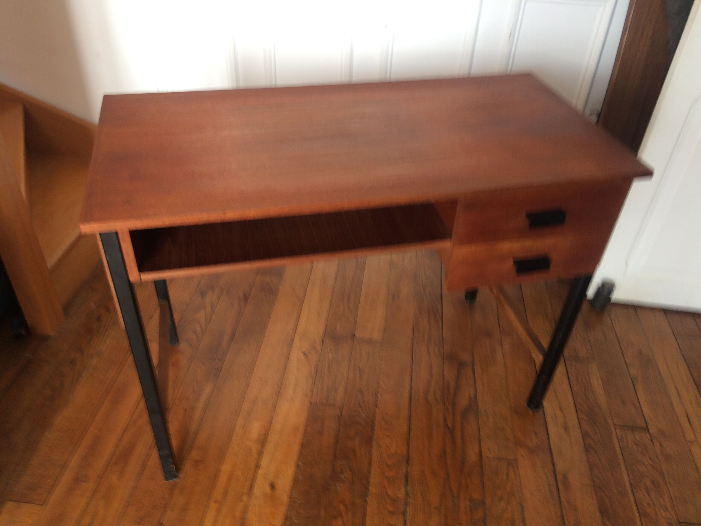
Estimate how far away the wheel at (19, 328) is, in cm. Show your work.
Opposite edges: (17, 315), (20, 339)
Actual span ≈ 7.2 cm
Span in pixels = √((20 − 17)² + (339 − 315)²) = 24 px
Focal length ≈ 590 px
Distance = focal length × actual span ÷ span in pixels = 590 × 7.2 ÷ 24 = 177.0 cm
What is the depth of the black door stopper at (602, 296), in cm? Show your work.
Opposite edges: (611, 280), (595, 309)
Actual span ≈ 11.0 cm
Span in pixels = √((611 − 595)² + (309 − 280)²) = 33 px
Distance = focal length × actual span ÷ span in pixels = 590 × 11.0 ÷ 33 = 196.7 cm
